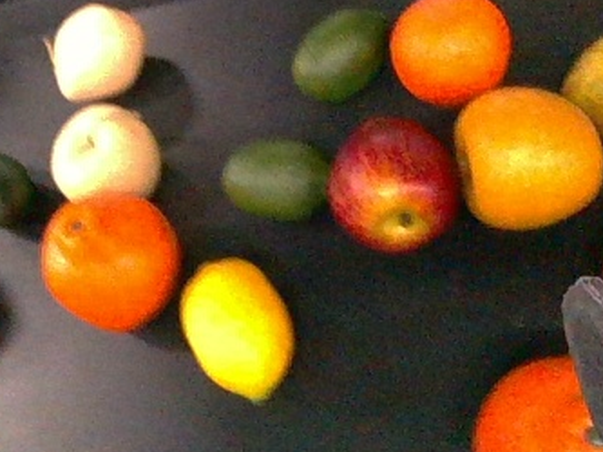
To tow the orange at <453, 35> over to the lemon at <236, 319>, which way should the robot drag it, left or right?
Left
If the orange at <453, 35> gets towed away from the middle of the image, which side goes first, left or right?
Right
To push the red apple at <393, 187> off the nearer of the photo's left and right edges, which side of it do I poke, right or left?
Left
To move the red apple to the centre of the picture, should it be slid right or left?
Left
